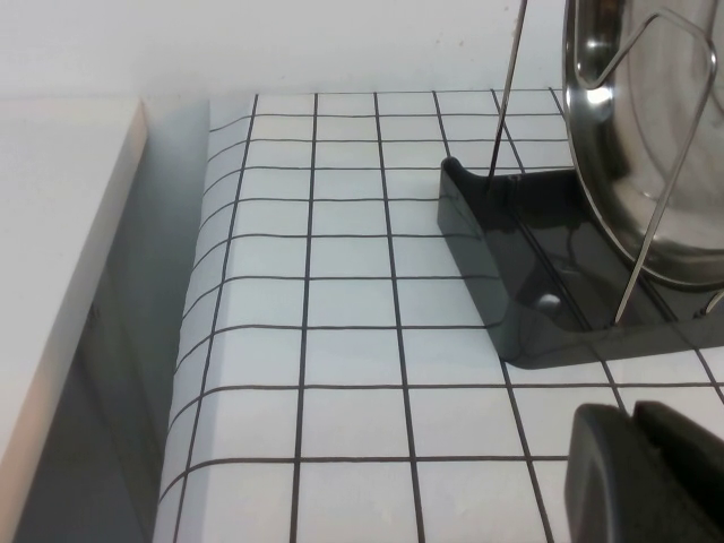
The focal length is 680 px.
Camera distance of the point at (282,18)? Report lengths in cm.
54.7
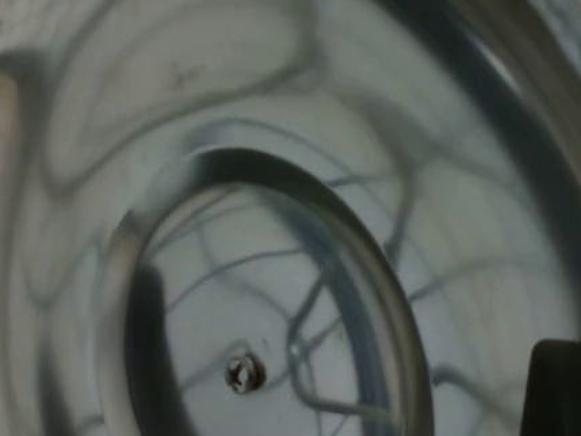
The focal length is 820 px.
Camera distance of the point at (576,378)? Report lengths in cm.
9.8
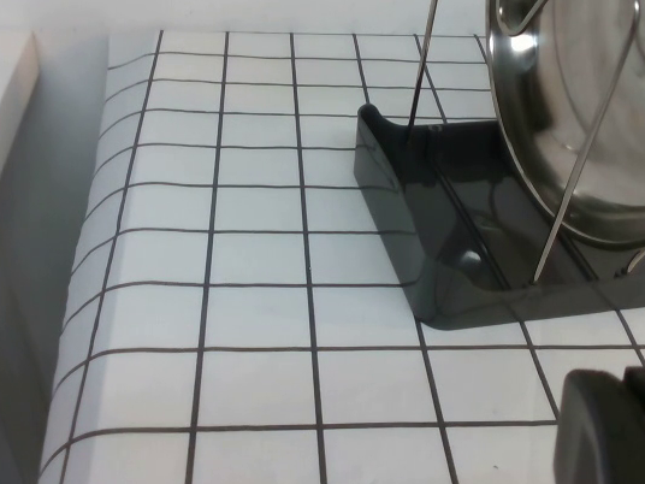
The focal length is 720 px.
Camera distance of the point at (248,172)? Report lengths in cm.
44.1
